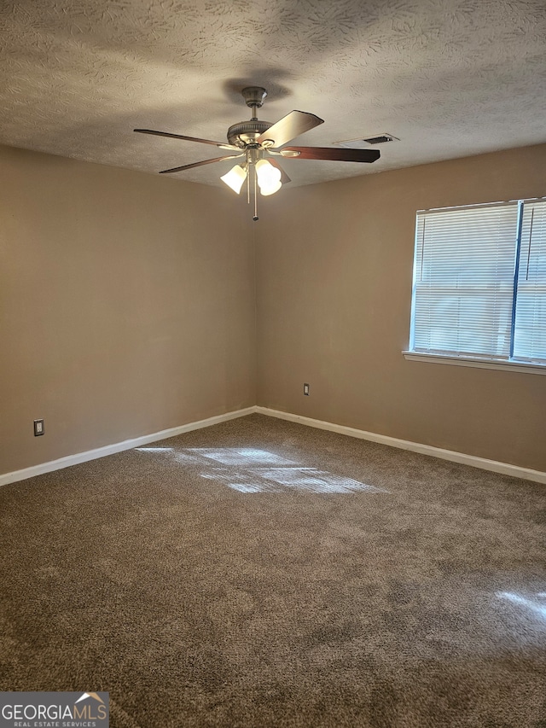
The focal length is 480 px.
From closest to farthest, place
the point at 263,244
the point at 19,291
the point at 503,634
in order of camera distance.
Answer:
1. the point at 503,634
2. the point at 19,291
3. the point at 263,244

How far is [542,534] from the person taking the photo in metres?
2.91

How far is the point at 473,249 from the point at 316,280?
155 centimetres

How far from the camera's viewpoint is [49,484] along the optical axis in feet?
11.9

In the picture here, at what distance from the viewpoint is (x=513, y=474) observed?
149 inches

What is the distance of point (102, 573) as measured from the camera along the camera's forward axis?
251 cm

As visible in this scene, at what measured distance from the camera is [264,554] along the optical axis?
2.69 metres

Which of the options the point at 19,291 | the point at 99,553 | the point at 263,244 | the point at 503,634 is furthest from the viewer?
the point at 263,244

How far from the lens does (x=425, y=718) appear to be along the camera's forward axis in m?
1.67

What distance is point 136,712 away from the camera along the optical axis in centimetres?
169

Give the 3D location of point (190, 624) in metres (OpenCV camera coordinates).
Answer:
(-0.37, 1.16, 2.13)

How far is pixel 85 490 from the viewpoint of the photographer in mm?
3520

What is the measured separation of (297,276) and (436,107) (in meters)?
2.45

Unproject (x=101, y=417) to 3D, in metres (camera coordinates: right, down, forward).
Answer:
(-1.50, 0.47, 4.18)

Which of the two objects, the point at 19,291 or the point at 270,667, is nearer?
the point at 270,667

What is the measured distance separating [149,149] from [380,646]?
3.41 m

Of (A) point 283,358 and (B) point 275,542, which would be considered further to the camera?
(A) point 283,358

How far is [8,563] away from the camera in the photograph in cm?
259

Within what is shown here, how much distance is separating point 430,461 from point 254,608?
7.76ft

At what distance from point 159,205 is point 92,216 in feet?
2.20

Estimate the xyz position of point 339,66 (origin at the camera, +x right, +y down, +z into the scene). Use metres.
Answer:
(0.31, -1.37, 2.20)

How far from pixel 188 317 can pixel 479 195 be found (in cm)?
280

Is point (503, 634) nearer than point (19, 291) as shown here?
Yes
